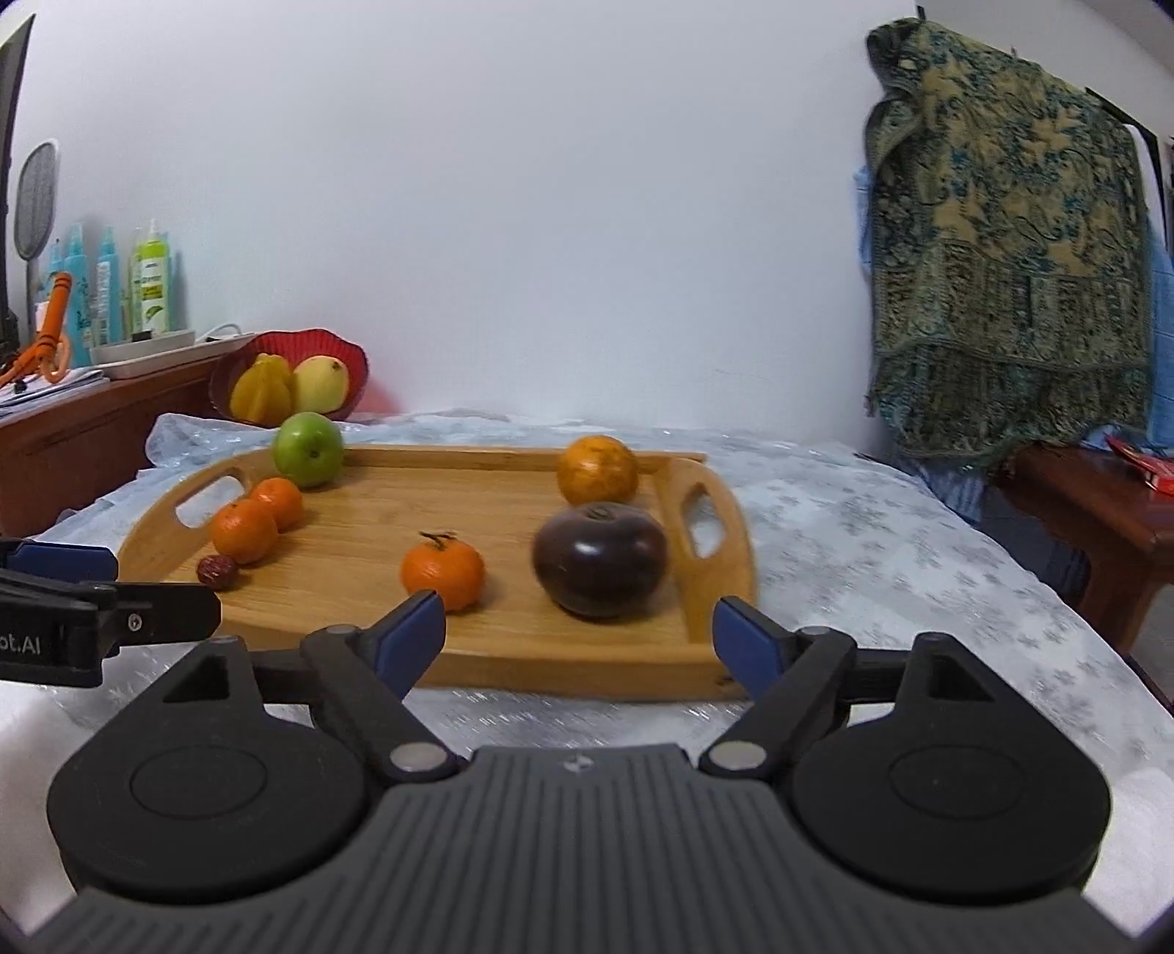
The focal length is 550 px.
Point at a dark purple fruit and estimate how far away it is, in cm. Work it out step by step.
Position in the image: (601, 558)
Opposite edges: (532, 561), (667, 561)
Size in pixels = 667 - 532 = 135 px
Real size ≈ 6.2 cm
Distance from the camera = focal length · real size / size in pixels = 550 · 6.2 / 135 = 25.3 cm
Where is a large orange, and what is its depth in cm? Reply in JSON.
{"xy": [242, 528], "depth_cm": 26.8}
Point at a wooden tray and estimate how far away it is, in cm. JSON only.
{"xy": [332, 571], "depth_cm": 28.1}
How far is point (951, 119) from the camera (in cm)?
49.8
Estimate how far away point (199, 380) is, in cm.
58.3
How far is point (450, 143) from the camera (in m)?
0.66
